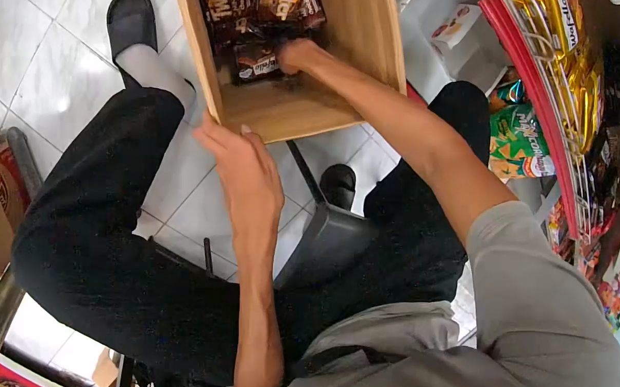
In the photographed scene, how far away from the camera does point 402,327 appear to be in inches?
18.12

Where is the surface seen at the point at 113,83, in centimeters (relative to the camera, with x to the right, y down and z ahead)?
(-47.6, -26.4, 63.3)

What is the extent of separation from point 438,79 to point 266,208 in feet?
1.954

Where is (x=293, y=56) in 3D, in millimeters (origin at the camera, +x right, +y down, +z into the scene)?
(-21, -216, 470)

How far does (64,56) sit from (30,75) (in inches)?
5.09

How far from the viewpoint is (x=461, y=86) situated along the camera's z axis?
570 mm

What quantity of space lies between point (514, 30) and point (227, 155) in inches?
15.86

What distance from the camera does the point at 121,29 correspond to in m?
0.566

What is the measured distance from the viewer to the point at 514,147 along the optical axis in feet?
2.501

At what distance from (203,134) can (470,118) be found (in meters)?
0.497

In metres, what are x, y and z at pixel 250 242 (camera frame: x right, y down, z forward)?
(-0.068, 0.058, 0.362)

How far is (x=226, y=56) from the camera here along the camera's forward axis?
2.186 ft

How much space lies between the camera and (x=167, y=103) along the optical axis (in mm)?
587

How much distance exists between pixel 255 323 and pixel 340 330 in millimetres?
160

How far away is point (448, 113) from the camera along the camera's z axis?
58.3 cm

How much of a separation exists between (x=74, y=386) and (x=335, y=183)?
6.057ft

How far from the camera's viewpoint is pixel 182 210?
0.889 m

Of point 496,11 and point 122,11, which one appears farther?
point 122,11

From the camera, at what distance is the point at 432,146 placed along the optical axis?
342 mm
